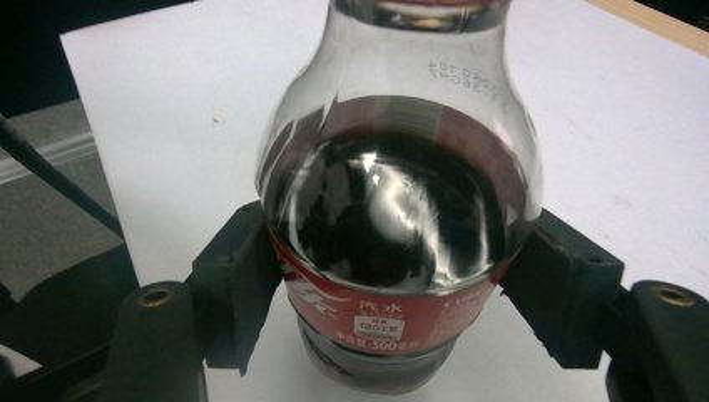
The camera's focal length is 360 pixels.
(1) how far past the point at column 663, row 164 is the point at column 62, row 158, depth-wise
(in centimeters) Leave out the unit.
Solution: 88.7
(2) I want to know how far the point at column 668, row 344 is from the camera. (in centimeters) Leave out the unit.
Solution: 5.2
(3) From the point at column 668, row 344, how far is the point at column 601, row 116 in centimeters? Leave out the unit.
Solution: 28.1
(4) How much distance separates the camera from the point at column 552, row 124 in centimeters? Leave out the unit.
Solution: 27.1
